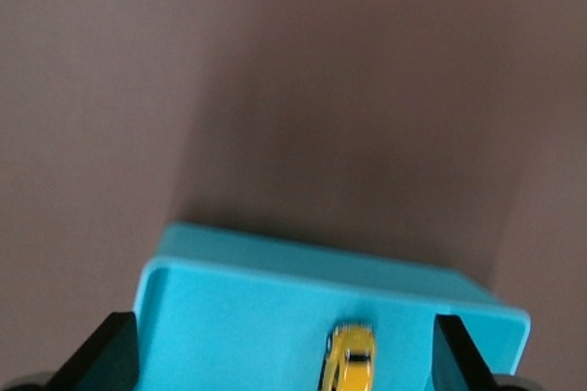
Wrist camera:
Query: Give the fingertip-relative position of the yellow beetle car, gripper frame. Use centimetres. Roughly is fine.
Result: right by 4, down by 18 and forward by 27
